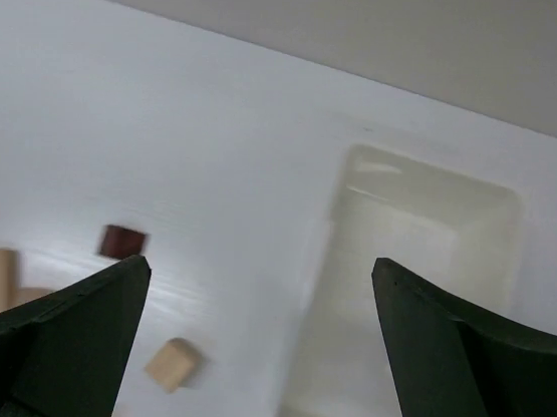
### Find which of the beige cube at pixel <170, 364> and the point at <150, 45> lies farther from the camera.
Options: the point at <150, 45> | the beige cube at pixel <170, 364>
the point at <150, 45>

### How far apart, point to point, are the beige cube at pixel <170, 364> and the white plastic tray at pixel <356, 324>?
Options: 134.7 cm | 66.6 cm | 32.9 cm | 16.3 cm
16.3 cm

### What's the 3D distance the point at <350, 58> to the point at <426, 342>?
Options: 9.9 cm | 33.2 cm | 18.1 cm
33.2 cm

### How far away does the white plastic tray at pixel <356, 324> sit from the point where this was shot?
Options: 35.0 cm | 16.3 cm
35.0 cm

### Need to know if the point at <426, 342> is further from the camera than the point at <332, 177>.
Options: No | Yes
No

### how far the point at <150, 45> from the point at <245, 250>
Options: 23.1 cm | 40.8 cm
23.1 cm

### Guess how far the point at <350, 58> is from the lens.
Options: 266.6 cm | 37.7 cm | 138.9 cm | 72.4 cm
37.7 cm

